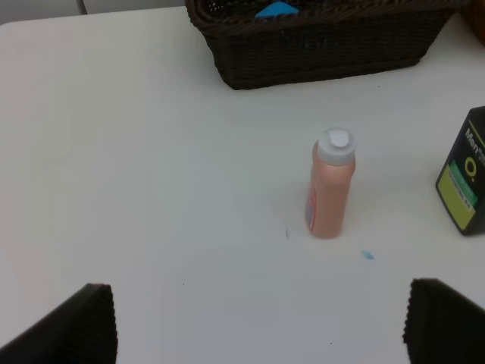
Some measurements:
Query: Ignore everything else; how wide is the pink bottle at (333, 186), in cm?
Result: 3.2cm
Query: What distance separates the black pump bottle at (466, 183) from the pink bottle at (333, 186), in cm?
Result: 12.1cm
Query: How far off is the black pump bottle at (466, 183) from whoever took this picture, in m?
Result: 0.388m
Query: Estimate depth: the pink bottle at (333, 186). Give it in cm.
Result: 35.7cm
